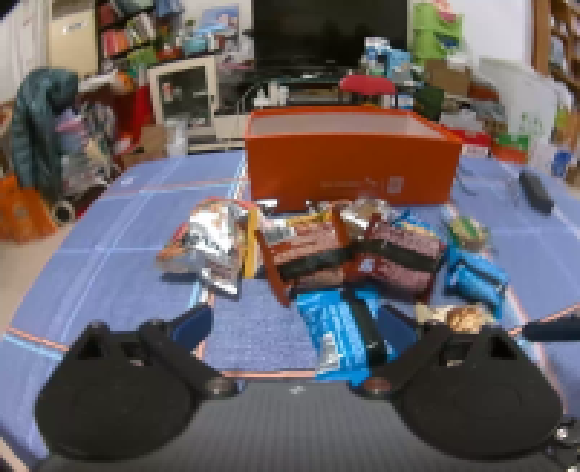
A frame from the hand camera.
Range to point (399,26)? 126.7 cm
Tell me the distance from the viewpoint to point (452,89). 136.6 cm
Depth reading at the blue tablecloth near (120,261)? 28.0 cm
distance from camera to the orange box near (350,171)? 31.7 cm
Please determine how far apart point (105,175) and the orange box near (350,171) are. 136.8 cm
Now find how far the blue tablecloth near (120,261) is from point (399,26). 194.8 cm
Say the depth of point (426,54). 140.7 cm
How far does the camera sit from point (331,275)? 24.1 cm
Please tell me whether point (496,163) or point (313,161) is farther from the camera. point (496,163)
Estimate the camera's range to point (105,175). 111.6 cm
